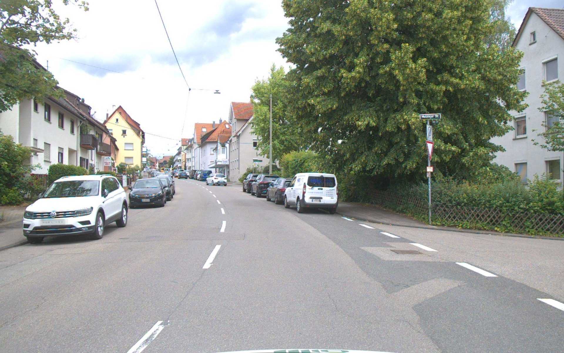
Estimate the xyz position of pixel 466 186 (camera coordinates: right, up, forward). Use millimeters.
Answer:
(6885, -451, 18213)

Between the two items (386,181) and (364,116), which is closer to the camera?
(364,116)

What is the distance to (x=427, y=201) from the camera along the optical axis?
758 inches

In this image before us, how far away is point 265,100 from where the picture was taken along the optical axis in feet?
191

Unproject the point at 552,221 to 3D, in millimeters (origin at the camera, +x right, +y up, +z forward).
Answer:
(9547, -1650, 17055)

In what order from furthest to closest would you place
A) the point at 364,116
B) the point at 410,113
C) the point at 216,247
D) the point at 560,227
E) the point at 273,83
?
1. the point at 273,83
2. the point at 364,116
3. the point at 410,113
4. the point at 560,227
5. the point at 216,247

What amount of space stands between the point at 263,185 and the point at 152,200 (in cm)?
1001

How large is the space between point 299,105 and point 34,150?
15592mm

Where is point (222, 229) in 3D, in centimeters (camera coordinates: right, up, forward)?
(-203, -166, 1493)

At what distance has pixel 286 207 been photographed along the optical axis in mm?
24799

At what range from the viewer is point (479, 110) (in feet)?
68.3

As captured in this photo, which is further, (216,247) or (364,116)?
(364,116)

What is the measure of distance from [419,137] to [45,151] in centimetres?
2679

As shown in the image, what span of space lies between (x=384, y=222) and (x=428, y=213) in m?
1.81

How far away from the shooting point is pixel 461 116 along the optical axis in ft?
69.6

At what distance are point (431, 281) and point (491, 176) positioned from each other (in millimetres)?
13783

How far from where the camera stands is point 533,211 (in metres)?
17.2

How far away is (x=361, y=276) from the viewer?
758cm

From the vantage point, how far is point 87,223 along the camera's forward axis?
1218 cm

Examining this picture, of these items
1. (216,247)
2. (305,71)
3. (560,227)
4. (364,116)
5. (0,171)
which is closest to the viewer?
(216,247)

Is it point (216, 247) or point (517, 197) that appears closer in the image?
point (216, 247)

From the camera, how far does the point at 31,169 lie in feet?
95.4

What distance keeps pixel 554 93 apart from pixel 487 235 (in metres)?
9.88
